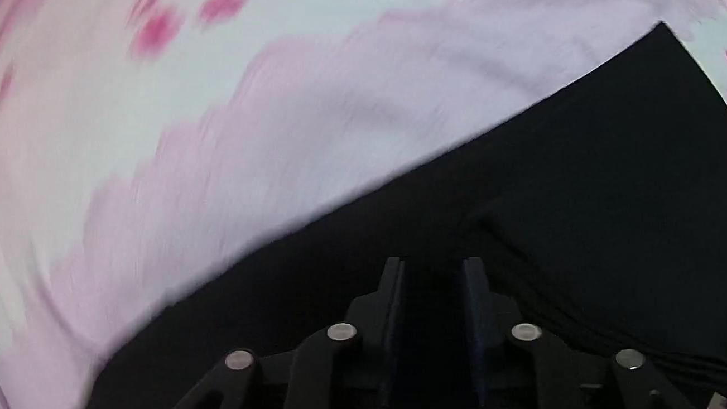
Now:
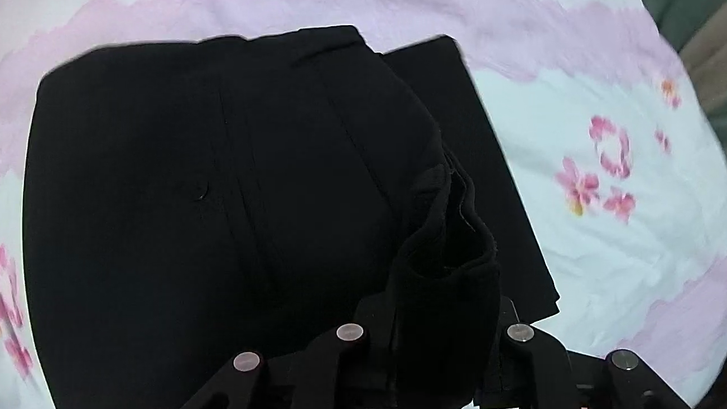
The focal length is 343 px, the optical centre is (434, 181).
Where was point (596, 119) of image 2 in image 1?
out of view
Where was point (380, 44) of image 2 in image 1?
[617, 36]
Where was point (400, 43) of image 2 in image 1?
[626, 31]
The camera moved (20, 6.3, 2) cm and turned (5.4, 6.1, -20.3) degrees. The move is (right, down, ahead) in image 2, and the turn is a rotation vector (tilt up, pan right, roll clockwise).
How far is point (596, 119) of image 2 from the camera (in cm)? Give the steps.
In image 1: out of view, so can't triangulate
Depth ~ 31.4 cm
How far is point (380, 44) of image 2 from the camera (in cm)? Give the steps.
In image 1: (617, 36)
Lens distortion: too large to triangulate
Depth ~ 24.8 cm
